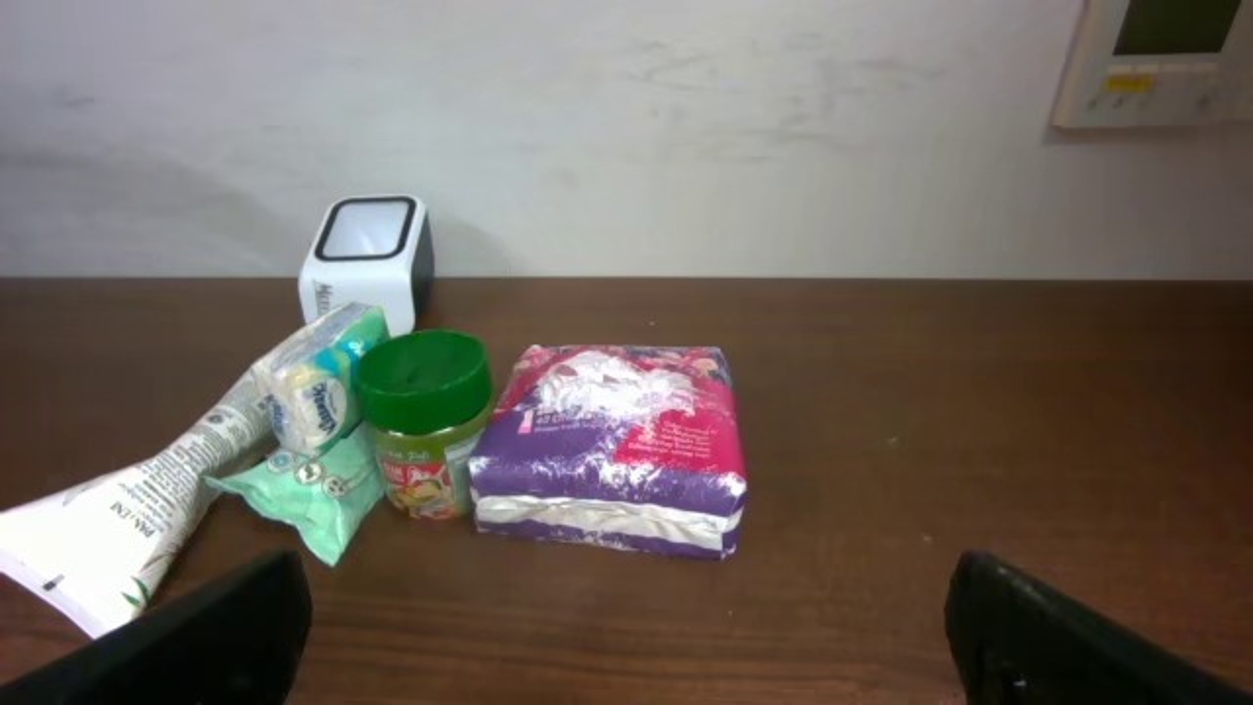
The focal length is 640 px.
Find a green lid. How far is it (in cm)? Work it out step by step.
Pixel: (423, 378)
Opposite edges: (358, 393), (488, 371)
Span in the image = √((488 - 358)² + (393 - 371)²) = 132 px
Actual span ≈ 6.2 cm
Distance from the camera = focal length · actual span / span in the image = 640 · 6.2 / 132 = 30.1 cm
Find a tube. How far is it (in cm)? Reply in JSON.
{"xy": [92, 539], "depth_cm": 27.7}
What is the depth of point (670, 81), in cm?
54.4
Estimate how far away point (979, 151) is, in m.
0.559
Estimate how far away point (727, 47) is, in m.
0.528
